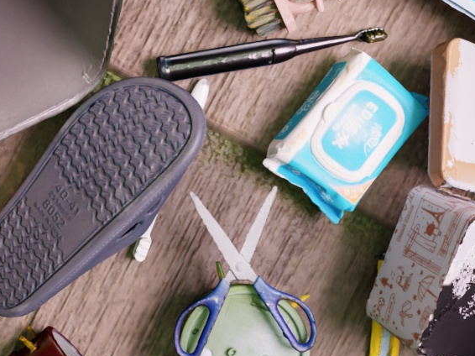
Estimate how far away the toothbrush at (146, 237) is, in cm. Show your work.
Edges: (205, 79), (137, 261)
True size across the view ~ 18.1 cm
Size in the image = sqrt((205 - 137)**2 + (261 - 79)**2) = 194 px
Focal length ~ 770 px
Depth = focal length * true size / size in the image = 770 * 18.1 / 194 = 71.8 cm
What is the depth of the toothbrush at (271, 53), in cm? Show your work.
Edges: (157, 71), (386, 33)
True size across the view ~ 21.3 cm
Size in the image = sqrt((386 - 157)**2 + (71 - 33)**2) = 232 px
Depth = focal length * true size / size in the image = 770 * 21.3 / 232 = 70.7 cm
